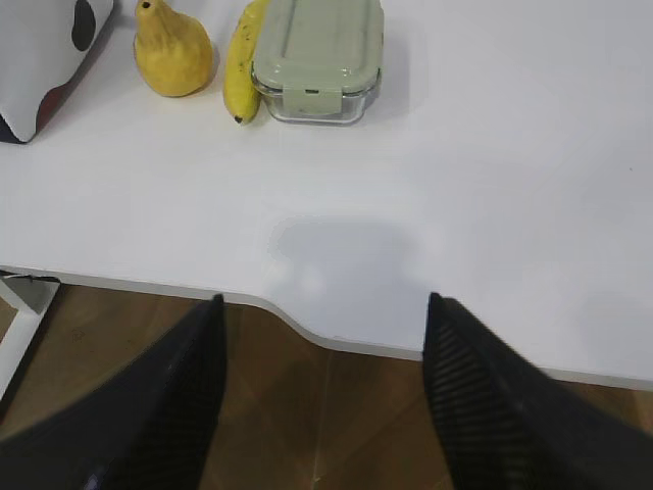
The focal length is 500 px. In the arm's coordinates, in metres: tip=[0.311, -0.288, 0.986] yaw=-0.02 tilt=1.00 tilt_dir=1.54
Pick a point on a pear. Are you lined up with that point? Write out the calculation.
Pear: at (173, 48)
Spot straight below the gripper: (310, 462)
Error right in the picture ≈ -0.121 m
Error up in the picture ≈ 0.332 m
Picture right, in the arm's axes = (cos(yaw), sin(yaw)) = (cos(-0.02), sin(-0.02)) = (1.000, -0.020)
Picture up, in the arm's axes = (-sin(yaw), cos(yaw)) = (0.020, 1.000)
Move = error right × picture right + error up × picture up = -0.121 × (1.000, -0.020) + 0.332 × (0.020, 1.000) = (-0.114, 0.334) m
Goal = tip + move = (0.311, -0.288) + (-0.114, 0.334) = (0.197, 0.046) m
Distance to move = √((-0.114)² + 0.334²) = 0.353 m
Lined up (within 0.02 m)? 0.353 ≥ 0.02, so no
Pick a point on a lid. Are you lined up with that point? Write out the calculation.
Lid: at (318, 46)
Spot straight below the gripper: (310, 462)
Error right in the picture ≈ 0.006 m
Error up in the picture ≈ 0.310 m
Picture right, in the arm's axes = (cos(yaw), sin(yaw)) = (cos(-0.02), sin(-0.02)) = (1.000, -0.020)
Picture up, in the arm's axes = (-sin(yaw), cos(yaw)) = (0.020, 1.000)
Move = error right × picture right + error up × picture up = 0.006 × (1.000, -0.020) + 0.310 × (0.020, 1.000) = (0.012, 0.310) m
Goal = tip + move = (0.311, -0.288) + (0.012, 0.310) = (0.323, 0.022) m
Distance to move = √(0.012² + 0.310²) = 0.310 m
Lined up (within 0.02 m)? 0.310 ≥ 0.02, so no
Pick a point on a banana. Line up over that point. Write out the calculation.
Banana: at (241, 96)
Spot straight below the gripper: (310, 462)
Error right in the picture ≈ -0.060 m
Error up in the picture ≈ 0.288 m
Picture right, in the arm's axes = (cos(yaw), sin(yaw)) = (cos(-0.02), sin(-0.02)) = (1.000, -0.020)
Picture up, in the arm's axes = (-sin(yaw), cos(yaw)) = (0.020, 1.000)
Move = error right × picture right + error up × picture up = -0.060 × (1.000, -0.020) + 0.288 × (0.020, 1.000) = (-0.054, 0.289) m
Goal = tip + move = (0.311, -0.288) + (-0.054, 0.289) = (0.257, 0.001) m
Distance to move = √((-0.054)² + 0.289²) = 0.294 m
Lined up already (within 0.02 m)? 0.294 ≥ 0.02, so no
